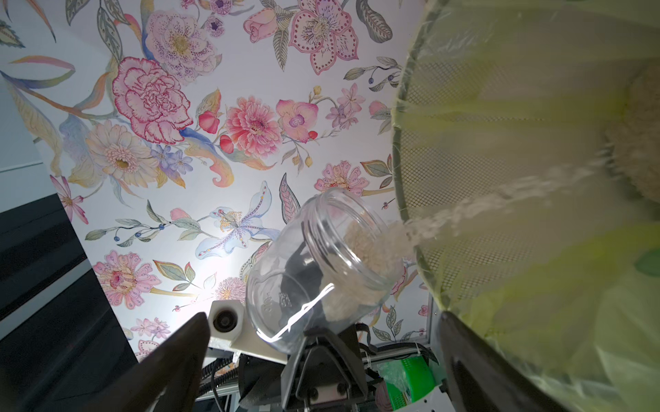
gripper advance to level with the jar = 36 millimetres
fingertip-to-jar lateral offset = 15 millimetres to the left
